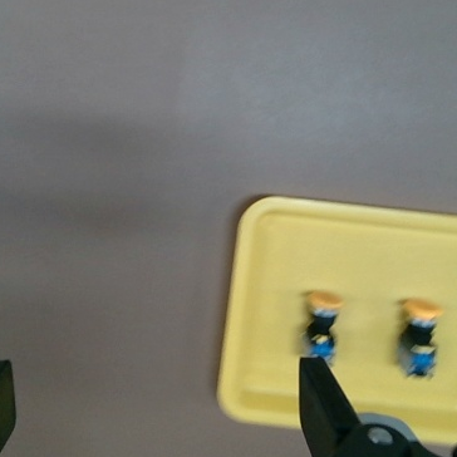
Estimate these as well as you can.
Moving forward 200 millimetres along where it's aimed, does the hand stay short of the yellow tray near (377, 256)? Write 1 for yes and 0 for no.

1

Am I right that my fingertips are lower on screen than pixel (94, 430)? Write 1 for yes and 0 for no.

0.

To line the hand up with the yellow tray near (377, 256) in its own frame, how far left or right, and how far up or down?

Shift 22.8 centimetres right and 6.0 centimetres down.

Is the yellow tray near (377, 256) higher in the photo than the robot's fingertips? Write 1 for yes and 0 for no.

1.

